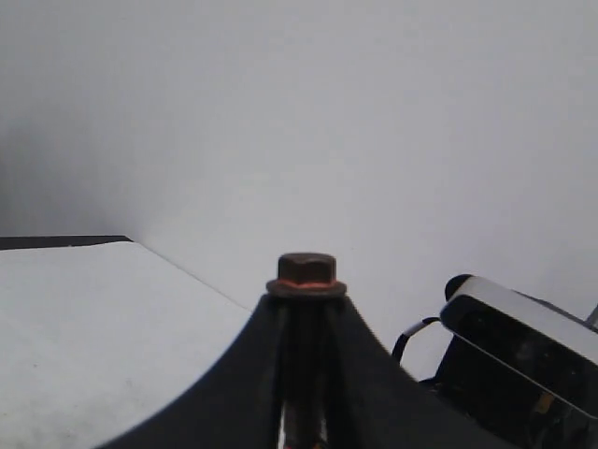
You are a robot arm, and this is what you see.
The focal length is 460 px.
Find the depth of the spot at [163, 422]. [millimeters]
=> 63 millimeters
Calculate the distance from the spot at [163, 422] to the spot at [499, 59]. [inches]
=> 25.1 inches
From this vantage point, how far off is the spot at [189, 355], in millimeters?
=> 576 millimeters
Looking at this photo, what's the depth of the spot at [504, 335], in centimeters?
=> 20.0 centimeters
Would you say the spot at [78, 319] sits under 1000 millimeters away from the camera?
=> Yes
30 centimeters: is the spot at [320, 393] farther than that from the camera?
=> No
